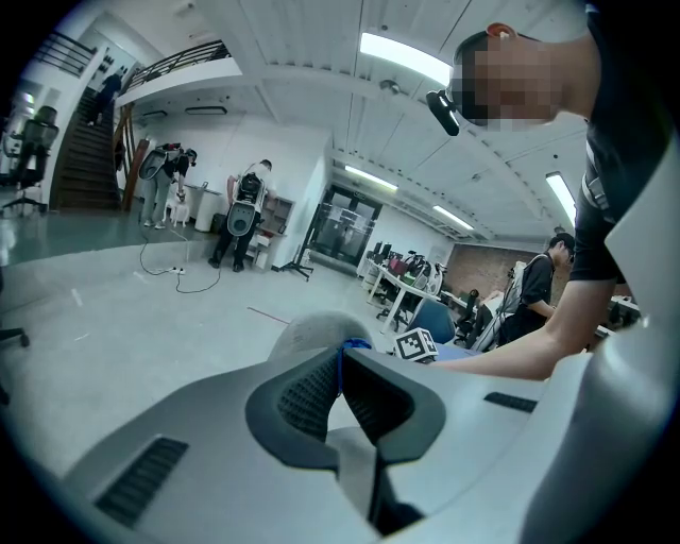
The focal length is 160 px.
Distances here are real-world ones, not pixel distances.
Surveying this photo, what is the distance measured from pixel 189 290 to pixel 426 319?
7.450 feet

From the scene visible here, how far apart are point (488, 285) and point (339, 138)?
5.176 metres

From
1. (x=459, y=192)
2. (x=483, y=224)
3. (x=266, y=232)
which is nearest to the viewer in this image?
(x=266, y=232)

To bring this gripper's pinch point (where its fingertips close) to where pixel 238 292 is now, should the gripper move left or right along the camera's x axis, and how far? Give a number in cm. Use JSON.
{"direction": "left", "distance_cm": 123.0}

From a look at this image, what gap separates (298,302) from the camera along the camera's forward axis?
7.170 ft

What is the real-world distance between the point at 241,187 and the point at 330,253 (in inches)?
126.87

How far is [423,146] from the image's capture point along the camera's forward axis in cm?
209.5

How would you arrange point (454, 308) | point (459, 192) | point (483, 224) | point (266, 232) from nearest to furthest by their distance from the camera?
point (266, 232) → point (459, 192) → point (483, 224) → point (454, 308)

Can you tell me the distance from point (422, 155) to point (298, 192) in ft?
7.810

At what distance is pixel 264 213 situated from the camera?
2.677 metres

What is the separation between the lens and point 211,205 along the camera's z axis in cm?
238.6

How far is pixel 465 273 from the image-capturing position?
420.1cm

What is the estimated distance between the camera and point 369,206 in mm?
4606

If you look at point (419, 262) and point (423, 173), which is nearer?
point (419, 262)

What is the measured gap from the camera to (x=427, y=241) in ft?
15.329

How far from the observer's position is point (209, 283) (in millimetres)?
1652

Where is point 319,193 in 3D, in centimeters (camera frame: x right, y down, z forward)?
(-49.0, -190.6, 382.4)

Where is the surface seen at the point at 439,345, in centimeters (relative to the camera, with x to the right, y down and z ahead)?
(56.3, 43.1, 76.2)

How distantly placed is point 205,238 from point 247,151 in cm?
194.5

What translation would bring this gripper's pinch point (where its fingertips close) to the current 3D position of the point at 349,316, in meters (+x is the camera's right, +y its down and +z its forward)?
(0.021, 0.078, 0.327)

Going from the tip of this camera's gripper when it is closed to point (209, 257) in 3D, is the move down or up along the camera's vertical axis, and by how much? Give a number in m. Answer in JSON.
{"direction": "up", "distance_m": 0.246}

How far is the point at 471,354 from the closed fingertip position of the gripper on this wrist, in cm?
116.9

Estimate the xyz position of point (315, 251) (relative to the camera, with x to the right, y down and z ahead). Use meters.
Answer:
(-0.719, -0.543, 4.822)

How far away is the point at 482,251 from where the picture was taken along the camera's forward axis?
385.3 cm

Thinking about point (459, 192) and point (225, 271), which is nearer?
point (225, 271)

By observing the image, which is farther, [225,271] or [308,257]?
[308,257]

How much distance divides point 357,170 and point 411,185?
4.642ft
